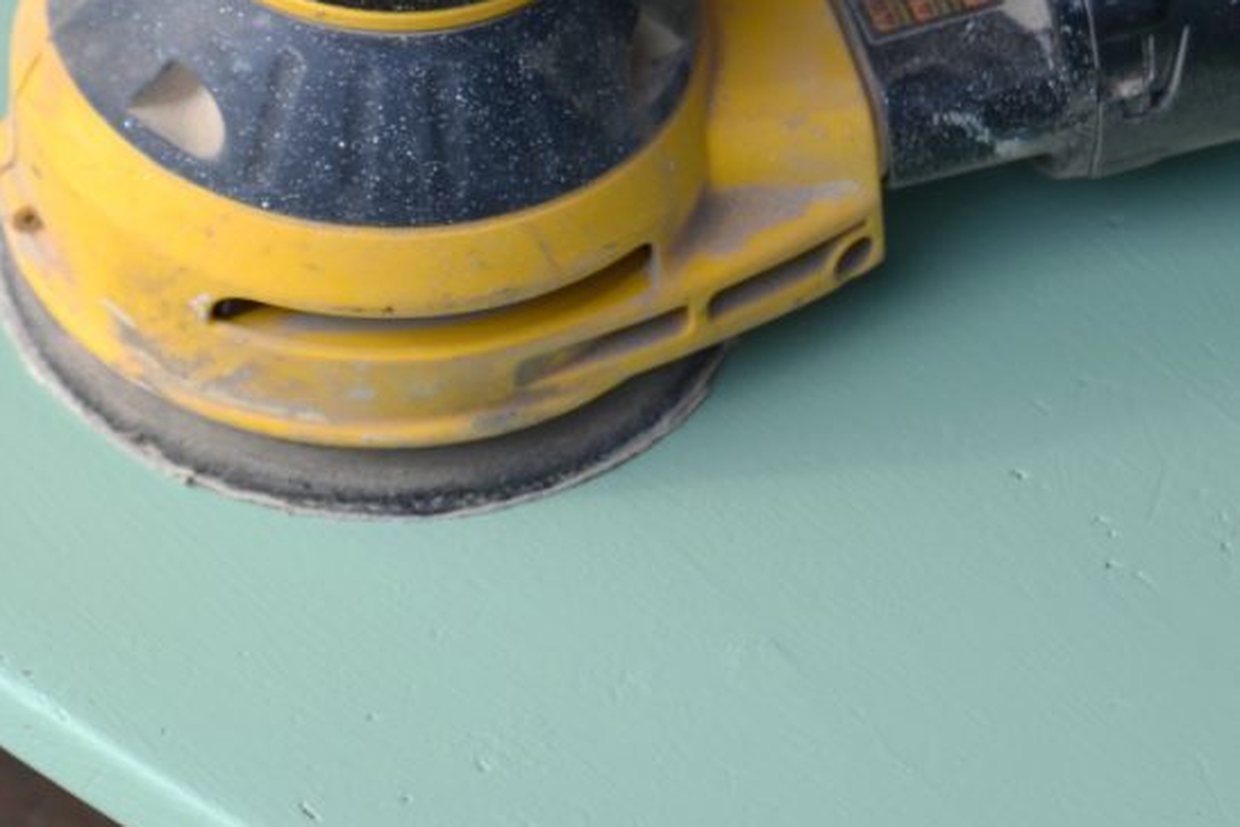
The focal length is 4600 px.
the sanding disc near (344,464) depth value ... 78.7 cm.
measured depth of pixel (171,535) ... 78.2 cm.
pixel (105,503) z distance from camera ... 78.7 cm.
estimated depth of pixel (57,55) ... 78.1 cm.
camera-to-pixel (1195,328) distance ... 81.7 cm.
